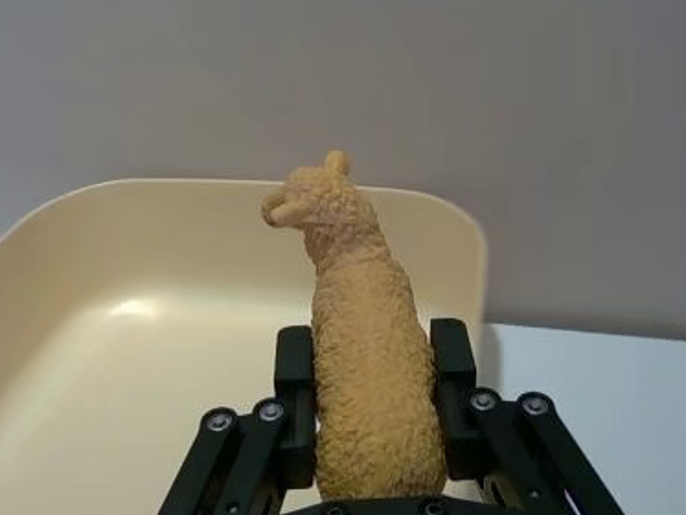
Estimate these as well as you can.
Work out whether the tan woolly animal toy at (x=361, y=326) or the point at (x=663, y=412) is the more distant one. Answer: The point at (x=663, y=412)
i need the depth for the point at (x=576, y=352) Answer: Roughly 39 centimetres
the camera and the point at (x=453, y=184) more than 84 centimetres apart? Return a boolean. Answer: False
depth from camera for the point at (x=497, y=217) Answer: Roughly 37 centimetres
How far is the point at (x=412, y=171) from where the picture was taken? Answer: Roughly 37 centimetres
Can you estimate how far the tan woolly animal toy at (x=361, y=326) is from the point at (x=576, y=352)? Answer: Roughly 25 centimetres
Q: distance between the point at (x=131, y=385) and the point at (x=497, y=217)? Answer: Roughly 21 centimetres
Find the real distance, not the image one, between the point at (x=663, y=412) and the point at (x=412, y=171). Answer: Roughly 17 centimetres
